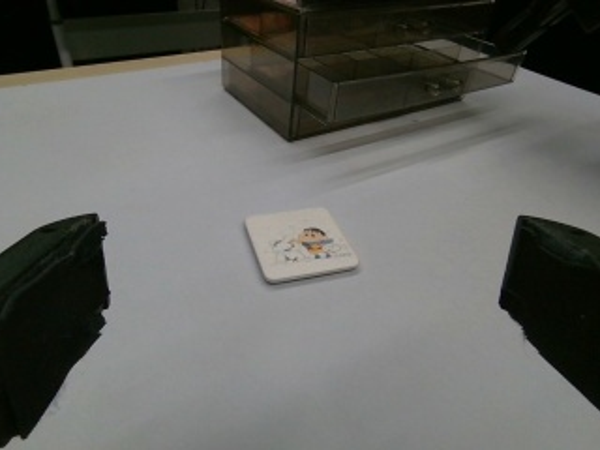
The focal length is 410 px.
is point 334,231 closer than 500 millimetres to the camera
(yes/no)

Yes.

In this image, is the small picture tile at pixel 302,246 over 370 millimetres away from the camera? (yes/no)

No.

What's the camera's distance to point 42,291? Tell me briefly.

The distance from the camera to point 42,291 is 69 millimetres.

From this vantage point, how far off is point 494,188? Use a full sentence.

The distance between the camera and point 494,188 comes out to 330 millimetres.

Depth-wise, how much farther is point 147,45 than point 381,29? Use a full sentence.

With point 381,29 set to zero depth, point 147,45 sits at 1247 millimetres.

How much distance separates the camera from point 419,150? Tell me briefly.

Point 419,150 is at a depth of 365 millimetres.

